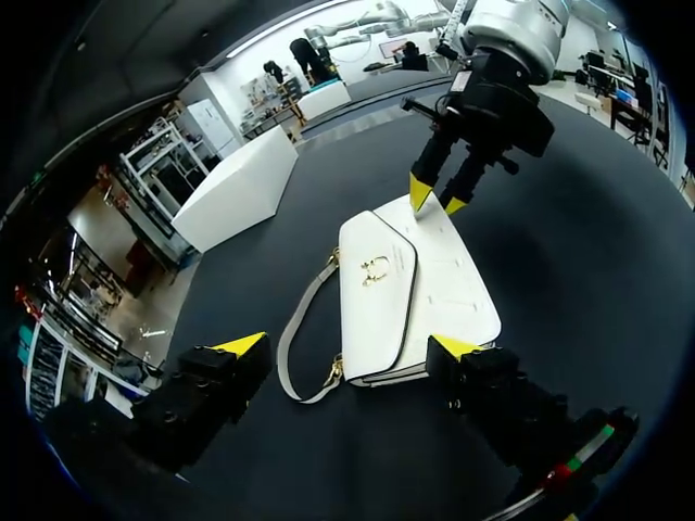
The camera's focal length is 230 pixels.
Which has more distance from the camera: the strap near (285, 350) or the bag near (418, 282)?
(A) the bag
(B) the strap
(B) the strap
Which has more distance from the camera: the point at (345, 334) or the point at (529, 213)?
(A) the point at (345, 334)
(B) the point at (529, 213)
(B) the point at (529, 213)
Which has more distance from the camera: the point at (224, 189) or the point at (421, 341)?
(A) the point at (224, 189)
(B) the point at (421, 341)
(A) the point at (224, 189)
